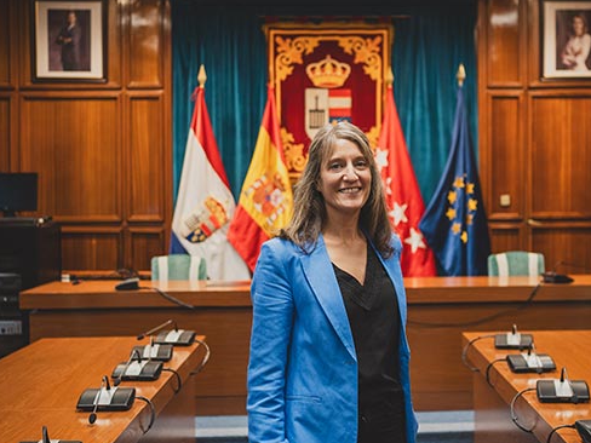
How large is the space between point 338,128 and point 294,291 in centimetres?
38

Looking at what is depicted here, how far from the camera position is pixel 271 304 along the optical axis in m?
1.90

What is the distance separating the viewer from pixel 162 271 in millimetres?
5618

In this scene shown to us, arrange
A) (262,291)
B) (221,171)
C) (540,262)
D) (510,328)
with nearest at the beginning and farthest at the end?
(262,291) → (510,328) → (540,262) → (221,171)

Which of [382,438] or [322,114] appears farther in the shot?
[322,114]

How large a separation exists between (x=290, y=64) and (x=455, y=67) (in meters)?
1.32

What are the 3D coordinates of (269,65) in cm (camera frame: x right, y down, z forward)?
(-20, -123, 694)

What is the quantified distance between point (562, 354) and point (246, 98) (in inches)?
163

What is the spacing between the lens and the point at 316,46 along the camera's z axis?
6968 mm

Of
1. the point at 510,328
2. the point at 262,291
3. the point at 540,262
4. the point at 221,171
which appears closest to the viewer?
the point at 262,291

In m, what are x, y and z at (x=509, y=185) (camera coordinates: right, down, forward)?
(1.70, -0.28, 6.88)

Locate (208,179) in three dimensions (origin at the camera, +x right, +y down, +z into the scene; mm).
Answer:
(-658, -318, 6719)

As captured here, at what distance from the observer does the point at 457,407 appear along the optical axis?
473 centimetres

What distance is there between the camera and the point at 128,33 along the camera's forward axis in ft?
22.7

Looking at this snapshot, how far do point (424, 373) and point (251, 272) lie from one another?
7.16 ft

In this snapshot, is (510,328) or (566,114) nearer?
(510,328)

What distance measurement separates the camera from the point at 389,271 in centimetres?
206

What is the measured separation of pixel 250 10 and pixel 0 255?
2674mm

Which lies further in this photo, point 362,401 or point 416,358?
point 416,358

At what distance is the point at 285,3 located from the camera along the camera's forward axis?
6942mm

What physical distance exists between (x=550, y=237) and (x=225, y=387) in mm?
3338

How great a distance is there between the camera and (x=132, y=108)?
273 inches

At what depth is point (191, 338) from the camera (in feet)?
12.0
